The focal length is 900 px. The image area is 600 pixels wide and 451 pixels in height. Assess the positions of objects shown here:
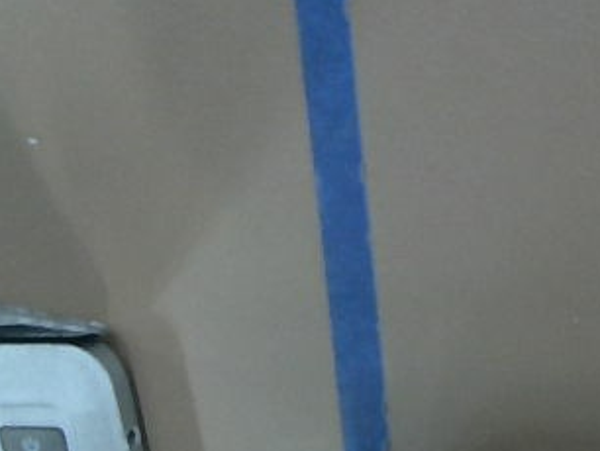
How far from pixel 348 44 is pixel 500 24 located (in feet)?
0.091

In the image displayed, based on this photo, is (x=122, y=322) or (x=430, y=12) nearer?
(x=430, y=12)

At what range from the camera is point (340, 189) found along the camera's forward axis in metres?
0.170

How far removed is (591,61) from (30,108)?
11.3cm

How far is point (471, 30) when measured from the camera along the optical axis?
15.1 cm

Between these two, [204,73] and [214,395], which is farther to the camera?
[214,395]

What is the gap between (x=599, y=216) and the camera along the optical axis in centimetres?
15.1

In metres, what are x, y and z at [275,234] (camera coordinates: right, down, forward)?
(-0.005, 0.002, 0.178)

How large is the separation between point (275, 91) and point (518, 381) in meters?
0.071

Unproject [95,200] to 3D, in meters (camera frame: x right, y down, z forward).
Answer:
(-0.041, -0.005, 0.192)

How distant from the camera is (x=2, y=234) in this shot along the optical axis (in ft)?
0.670

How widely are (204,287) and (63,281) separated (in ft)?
0.111

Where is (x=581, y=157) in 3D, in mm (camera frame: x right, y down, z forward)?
(48, -12, 150)

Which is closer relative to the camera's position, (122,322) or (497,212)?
(497,212)

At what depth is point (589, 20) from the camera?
0.143 metres

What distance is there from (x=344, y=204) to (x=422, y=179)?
16 millimetres

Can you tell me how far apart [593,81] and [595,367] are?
52 mm

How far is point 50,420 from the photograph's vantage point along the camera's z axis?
0.663 ft

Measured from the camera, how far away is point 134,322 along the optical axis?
7.77 inches

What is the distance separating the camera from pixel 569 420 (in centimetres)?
16.4

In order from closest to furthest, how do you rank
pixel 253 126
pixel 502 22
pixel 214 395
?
pixel 502 22
pixel 253 126
pixel 214 395

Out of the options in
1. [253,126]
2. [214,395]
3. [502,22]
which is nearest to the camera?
[502,22]

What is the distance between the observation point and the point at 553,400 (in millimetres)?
164
